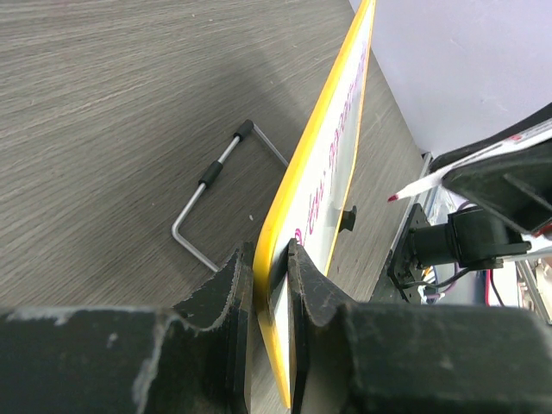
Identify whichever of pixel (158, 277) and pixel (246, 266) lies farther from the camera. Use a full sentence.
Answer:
Depth comparison of pixel (158, 277) and pixel (246, 266): the farther is pixel (158, 277).
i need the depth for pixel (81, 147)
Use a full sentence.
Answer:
The z-distance from the camera to pixel (81, 147) is 21.8 cm.
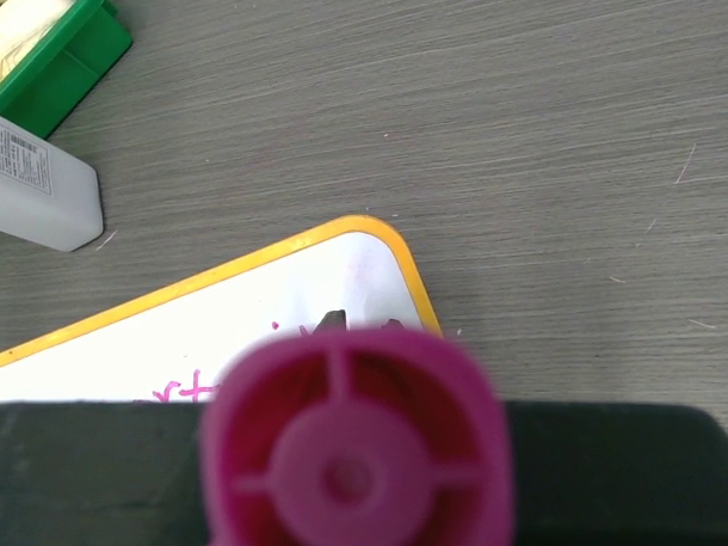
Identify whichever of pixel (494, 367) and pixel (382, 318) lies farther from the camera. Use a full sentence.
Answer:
Depth comparison of pixel (494, 367) and pixel (382, 318): the farther is pixel (494, 367).
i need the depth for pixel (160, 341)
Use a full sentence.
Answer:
The z-distance from the camera to pixel (160, 341) is 18.8 cm.
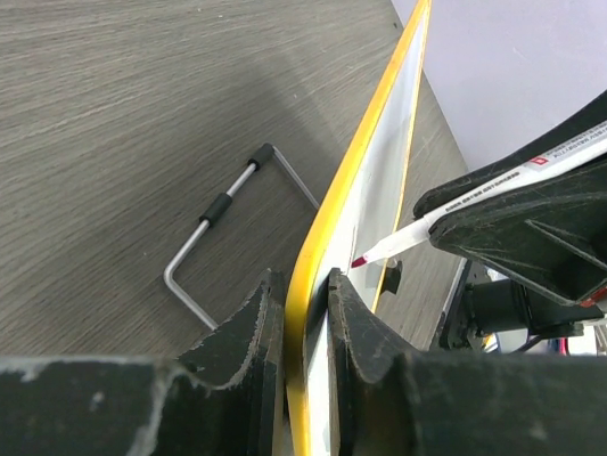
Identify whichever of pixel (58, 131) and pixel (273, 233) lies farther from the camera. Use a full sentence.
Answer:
Depth comparison of pixel (58, 131) and pixel (273, 233): the farther is pixel (273, 233).
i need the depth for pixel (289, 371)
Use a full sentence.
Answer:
The z-distance from the camera to pixel (289, 371) is 12.3 cm.
